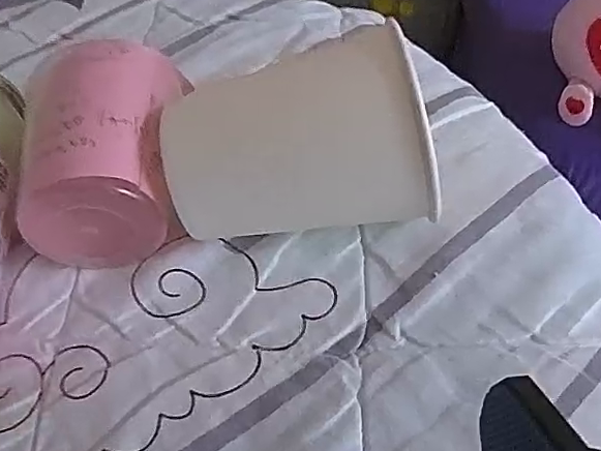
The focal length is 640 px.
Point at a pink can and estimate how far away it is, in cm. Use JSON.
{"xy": [99, 155], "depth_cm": 22.0}
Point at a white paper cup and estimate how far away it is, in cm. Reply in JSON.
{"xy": [306, 140], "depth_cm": 20.4}
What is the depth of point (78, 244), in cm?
23.7
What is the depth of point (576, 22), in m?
0.431
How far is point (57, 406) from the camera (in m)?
0.211
